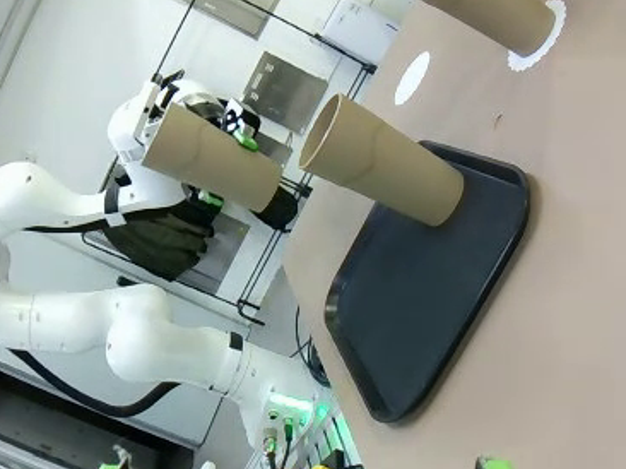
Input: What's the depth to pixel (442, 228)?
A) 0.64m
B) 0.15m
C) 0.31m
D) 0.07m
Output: A) 0.64m
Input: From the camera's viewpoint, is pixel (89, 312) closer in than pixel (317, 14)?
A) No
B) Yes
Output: B) Yes
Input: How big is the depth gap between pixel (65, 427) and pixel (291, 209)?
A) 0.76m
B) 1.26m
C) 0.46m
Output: A) 0.76m
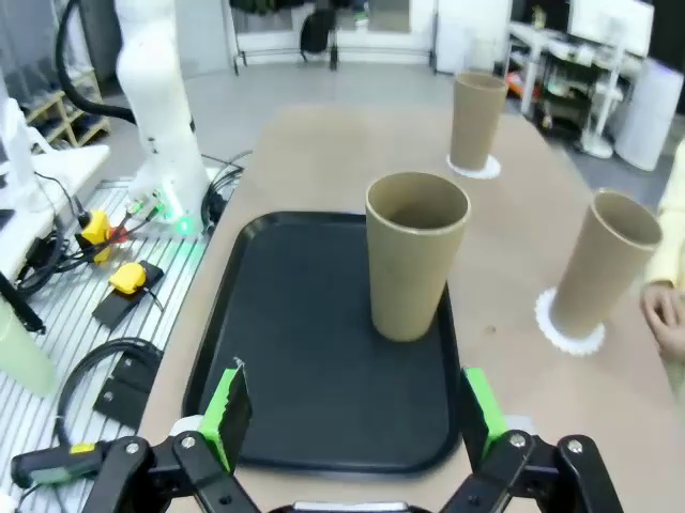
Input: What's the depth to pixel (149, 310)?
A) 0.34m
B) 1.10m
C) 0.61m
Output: C) 0.61m
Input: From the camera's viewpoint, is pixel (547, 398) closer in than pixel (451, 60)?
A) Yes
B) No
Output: A) Yes
